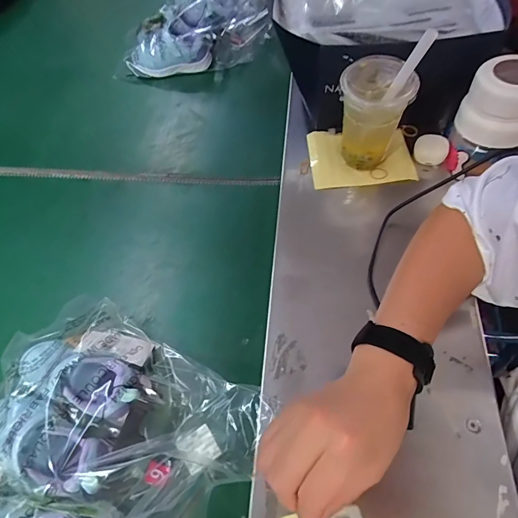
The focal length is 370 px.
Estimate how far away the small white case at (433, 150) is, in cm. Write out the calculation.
Endpoints: (413, 150), (449, 150)
Physical size: about 5.3 cm
Size in pixels = 449 - 413 = 36 px
Depth = focal length * physical size / size in pixels = 370 * 5.3 / 36 = 54.5 cm
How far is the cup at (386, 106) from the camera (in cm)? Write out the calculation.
Endpoints: (428, 29), (357, 170)
Physical size: about 20.8 cm
Size in pixels = sqrt((428 - 357)^2 + (170 - 29)^2) = 158 px
Depth = focal length * physical size / size in pixels = 370 * 20.8 / 158 = 48.7 cm
